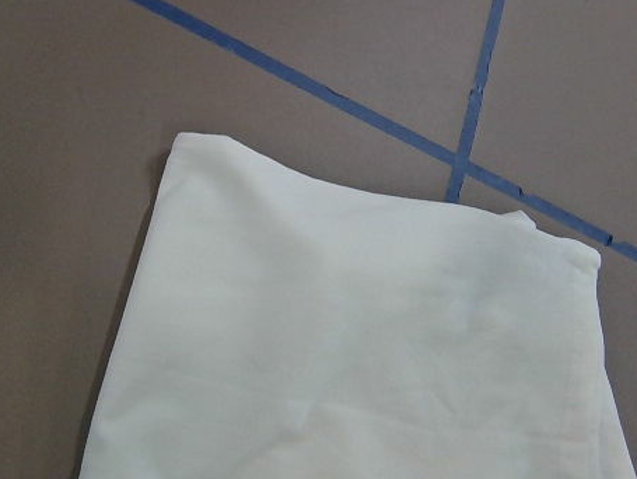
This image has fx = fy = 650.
Range to pixel x=419, y=154 in centimetres? Tell me briefly.
Close to 42.2 cm.
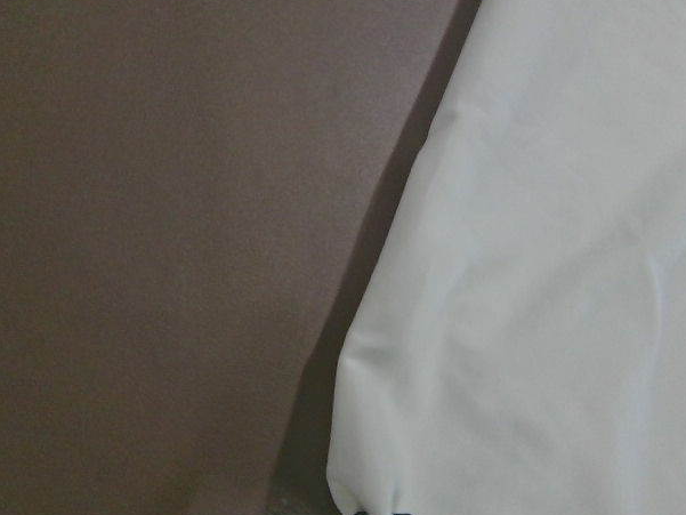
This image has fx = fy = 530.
Range to pixel x=672, y=25 in centimetres? Tell me briefly.
Close to 25.3 cm.
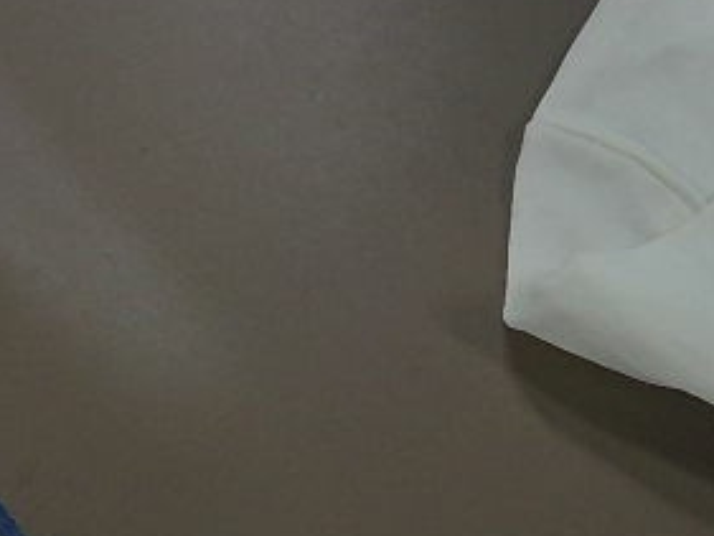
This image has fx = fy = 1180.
Range to pixel x=148, y=334 in centimetres? Tell me briefly.
Close to 40.8 cm.
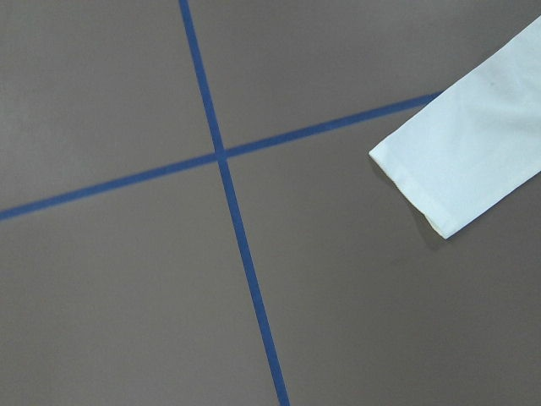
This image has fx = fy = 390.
Range to pixel x=413, y=282 in centimetres? Tell me briefly.
Close to 39.4 cm.
